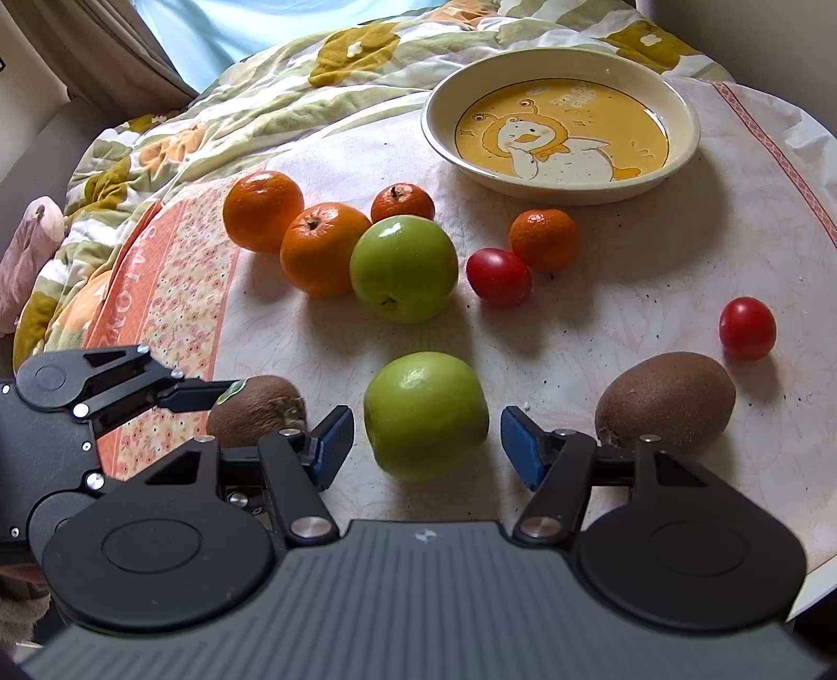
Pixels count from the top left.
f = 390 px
Operator: Give me the width of the green apple located at (x=426, y=413), please. Report lengths in m. Format: JSON
Robot: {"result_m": 0.046}
Operator: From where the camera stands, is the green apple located at (x=426, y=413) or the white cloth located at (x=627, y=293) closer? Format: JSON
Robot: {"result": "green apple"}
Operator: Straight-line distance, the red cherry tomato located at (x=747, y=326) to the large orange located at (x=321, y=248)? Report lengths in m. Format: JSON
Robot: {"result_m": 0.224}
Operator: How far away does the small tangerine located at (x=402, y=202) sit from the point where this was shot? Report lengths in m. Format: JSON
Robot: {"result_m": 0.220}
Operator: Pick the nearer of the patterned quilt located at (x=209, y=120) and the red cherry tomato located at (x=747, y=326). Format: JSON
Robot: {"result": "red cherry tomato"}
Operator: Work out how far the large orange located at (x=321, y=248) is from the camera's viewpoint. Report lengths in m. Format: JSON
Robot: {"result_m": 0.205}
